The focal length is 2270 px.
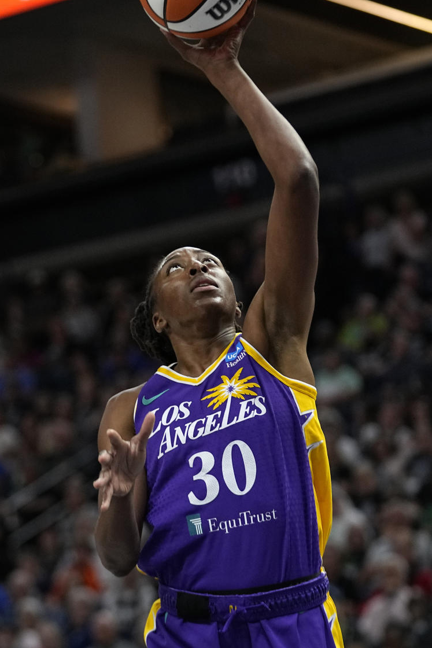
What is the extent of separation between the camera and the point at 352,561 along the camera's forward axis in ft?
57.2

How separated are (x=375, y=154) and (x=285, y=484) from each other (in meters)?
23.5

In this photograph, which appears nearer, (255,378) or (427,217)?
(255,378)

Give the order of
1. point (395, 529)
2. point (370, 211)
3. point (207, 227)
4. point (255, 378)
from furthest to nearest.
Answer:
point (207, 227) → point (370, 211) → point (395, 529) → point (255, 378)

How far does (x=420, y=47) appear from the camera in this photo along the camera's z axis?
32.3 metres

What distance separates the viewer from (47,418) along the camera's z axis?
26.4 metres

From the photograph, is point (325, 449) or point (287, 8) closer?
point (325, 449)

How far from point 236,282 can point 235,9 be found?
20.5 m

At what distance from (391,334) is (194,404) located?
55.5ft

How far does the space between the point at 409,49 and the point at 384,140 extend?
380cm

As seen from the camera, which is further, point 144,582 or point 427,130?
point 427,130

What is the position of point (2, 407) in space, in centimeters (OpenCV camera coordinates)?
(-255, 99, 2716)

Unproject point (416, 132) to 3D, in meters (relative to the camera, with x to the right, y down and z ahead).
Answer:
(2.57, -2.46, 29.08)

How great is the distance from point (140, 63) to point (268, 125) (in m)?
28.6

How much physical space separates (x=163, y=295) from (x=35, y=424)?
19.5 meters

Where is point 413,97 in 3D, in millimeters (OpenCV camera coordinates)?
(2481, -2840, 28453)

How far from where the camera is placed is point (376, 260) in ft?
85.3

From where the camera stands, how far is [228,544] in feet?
19.7

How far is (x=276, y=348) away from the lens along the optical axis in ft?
21.2

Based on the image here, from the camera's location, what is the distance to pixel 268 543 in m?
5.97

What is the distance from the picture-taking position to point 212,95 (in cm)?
3690

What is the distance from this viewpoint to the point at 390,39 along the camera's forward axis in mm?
32092

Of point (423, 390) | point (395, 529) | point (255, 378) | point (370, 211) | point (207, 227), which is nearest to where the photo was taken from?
point (255, 378)
